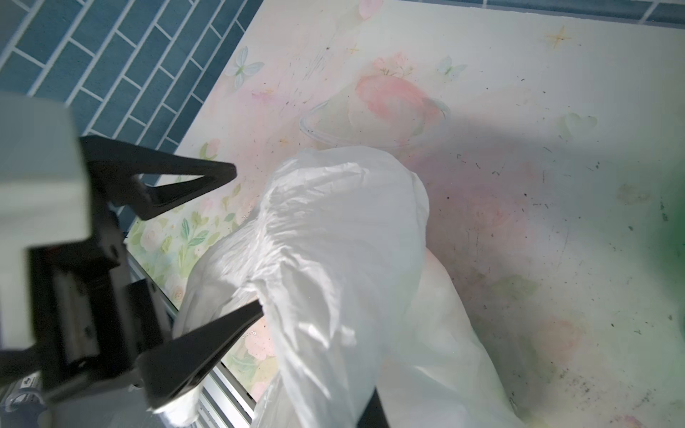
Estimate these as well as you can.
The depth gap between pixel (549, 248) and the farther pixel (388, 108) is 126 mm.
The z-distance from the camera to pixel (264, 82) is 556 mm.
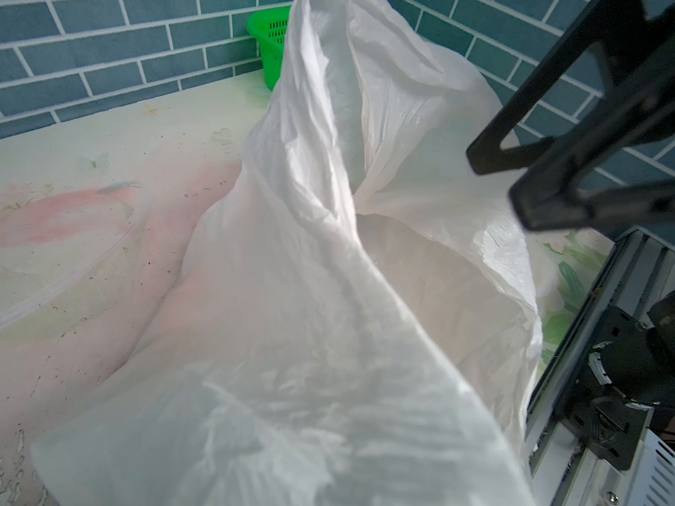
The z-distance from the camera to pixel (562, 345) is 388 mm.
